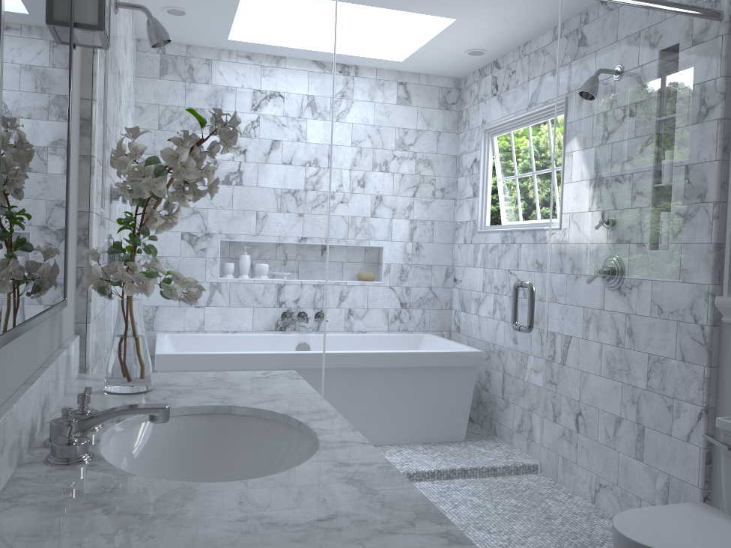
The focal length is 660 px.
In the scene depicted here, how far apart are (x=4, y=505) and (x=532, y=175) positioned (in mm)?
5964

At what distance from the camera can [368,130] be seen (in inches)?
270

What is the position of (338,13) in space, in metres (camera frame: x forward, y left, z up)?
(7.09, 0.29, 2.78)

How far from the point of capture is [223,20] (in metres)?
6.62

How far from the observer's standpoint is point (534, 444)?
17.2ft

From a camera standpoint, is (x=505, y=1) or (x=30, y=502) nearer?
(x=30, y=502)

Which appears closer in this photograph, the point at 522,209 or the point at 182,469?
the point at 182,469

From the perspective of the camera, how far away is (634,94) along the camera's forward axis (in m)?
6.02

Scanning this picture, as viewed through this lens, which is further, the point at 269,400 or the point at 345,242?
the point at 345,242

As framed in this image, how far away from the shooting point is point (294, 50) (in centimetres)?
693

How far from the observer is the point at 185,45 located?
695cm

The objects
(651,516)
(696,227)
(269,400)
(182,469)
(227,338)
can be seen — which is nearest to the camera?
(182,469)

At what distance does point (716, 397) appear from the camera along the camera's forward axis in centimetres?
262

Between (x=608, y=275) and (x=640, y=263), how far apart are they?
288 mm

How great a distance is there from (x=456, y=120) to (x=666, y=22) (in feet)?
7.15

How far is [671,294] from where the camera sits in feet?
17.1

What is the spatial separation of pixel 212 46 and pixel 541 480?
208 inches

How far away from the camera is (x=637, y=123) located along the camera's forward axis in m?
5.89

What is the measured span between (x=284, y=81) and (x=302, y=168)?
103 centimetres

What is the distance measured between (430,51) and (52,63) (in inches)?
239

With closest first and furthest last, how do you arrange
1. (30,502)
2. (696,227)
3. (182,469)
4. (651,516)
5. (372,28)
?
(30,502)
(182,469)
(651,516)
(696,227)
(372,28)

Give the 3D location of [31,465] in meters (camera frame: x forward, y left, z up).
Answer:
(1.10, 0.55, -0.32)

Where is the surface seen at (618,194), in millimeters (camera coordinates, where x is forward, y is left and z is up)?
(5659, -2155, 680)
